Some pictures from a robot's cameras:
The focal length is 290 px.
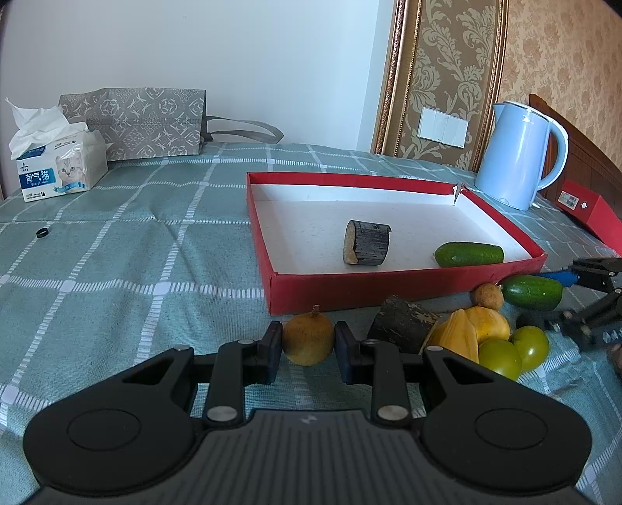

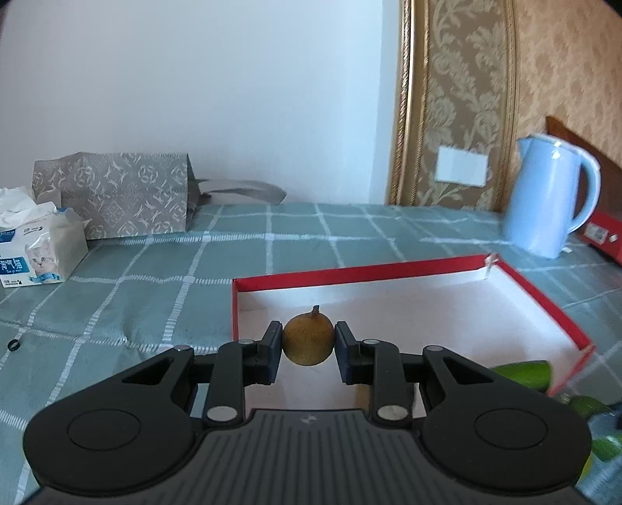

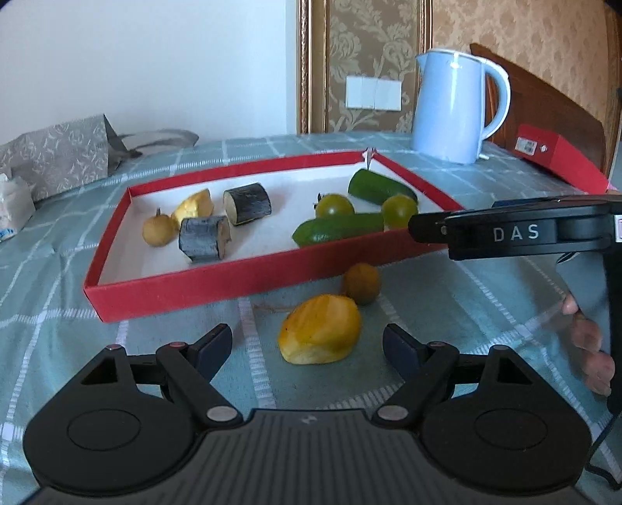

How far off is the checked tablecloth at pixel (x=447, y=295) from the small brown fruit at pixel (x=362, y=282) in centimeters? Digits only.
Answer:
7.3
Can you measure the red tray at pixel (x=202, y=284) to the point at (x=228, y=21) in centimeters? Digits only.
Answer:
74.3
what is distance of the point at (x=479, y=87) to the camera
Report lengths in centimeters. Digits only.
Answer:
43.1
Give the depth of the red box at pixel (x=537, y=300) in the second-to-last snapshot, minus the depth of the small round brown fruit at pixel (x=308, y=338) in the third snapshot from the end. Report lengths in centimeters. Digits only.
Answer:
11.7
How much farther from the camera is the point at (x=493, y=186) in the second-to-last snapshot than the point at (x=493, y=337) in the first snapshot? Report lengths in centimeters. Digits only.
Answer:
54.7
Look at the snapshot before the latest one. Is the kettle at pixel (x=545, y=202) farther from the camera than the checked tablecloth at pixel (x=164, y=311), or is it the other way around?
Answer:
kettle
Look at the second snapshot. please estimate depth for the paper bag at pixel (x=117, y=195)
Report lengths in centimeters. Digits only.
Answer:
36.0
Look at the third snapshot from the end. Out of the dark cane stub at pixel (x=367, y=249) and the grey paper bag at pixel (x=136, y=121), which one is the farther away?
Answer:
grey paper bag
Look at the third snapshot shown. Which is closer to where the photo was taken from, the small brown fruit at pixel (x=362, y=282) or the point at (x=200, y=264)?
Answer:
small brown fruit at pixel (x=362, y=282)
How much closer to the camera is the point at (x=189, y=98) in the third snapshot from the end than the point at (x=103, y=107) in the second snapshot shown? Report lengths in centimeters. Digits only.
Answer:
12.8
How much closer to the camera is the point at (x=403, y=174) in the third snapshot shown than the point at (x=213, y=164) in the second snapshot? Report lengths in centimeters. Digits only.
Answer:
33.6
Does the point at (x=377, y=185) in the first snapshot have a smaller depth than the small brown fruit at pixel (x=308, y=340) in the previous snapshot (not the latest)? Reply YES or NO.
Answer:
NO
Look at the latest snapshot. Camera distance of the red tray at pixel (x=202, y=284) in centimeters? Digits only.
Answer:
17.7
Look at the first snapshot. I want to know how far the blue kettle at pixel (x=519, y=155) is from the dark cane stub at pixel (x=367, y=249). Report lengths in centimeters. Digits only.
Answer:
53.2
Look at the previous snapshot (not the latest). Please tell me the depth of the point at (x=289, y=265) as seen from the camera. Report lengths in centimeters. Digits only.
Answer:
35.3
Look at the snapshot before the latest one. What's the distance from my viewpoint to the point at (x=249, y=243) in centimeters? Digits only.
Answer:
39.4
